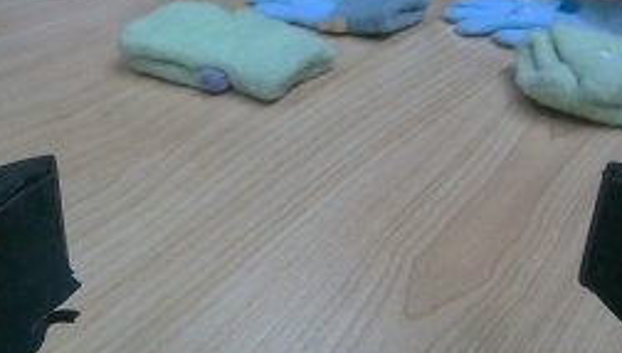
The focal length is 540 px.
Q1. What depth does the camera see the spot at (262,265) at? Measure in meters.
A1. 0.181 meters.

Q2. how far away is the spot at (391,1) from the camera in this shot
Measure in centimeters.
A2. Roughly 34.7 centimeters from the viewpoint.

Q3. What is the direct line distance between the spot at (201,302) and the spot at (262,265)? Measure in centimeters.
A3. roughly 2.5 centimeters

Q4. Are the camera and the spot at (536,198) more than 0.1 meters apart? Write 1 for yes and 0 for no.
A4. 1

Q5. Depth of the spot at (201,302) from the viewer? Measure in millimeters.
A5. Depth: 167 millimeters.

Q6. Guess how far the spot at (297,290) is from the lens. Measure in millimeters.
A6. About 173 millimeters.

